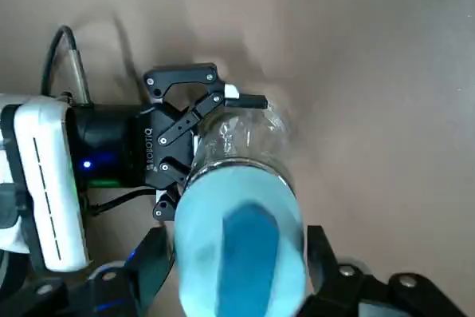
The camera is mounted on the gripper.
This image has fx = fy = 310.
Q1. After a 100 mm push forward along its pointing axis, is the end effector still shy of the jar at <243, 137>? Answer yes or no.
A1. no

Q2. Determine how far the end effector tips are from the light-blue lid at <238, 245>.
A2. 4.6 cm

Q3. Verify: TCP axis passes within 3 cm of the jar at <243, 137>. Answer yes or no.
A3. no

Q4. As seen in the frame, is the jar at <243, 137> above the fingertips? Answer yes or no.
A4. yes

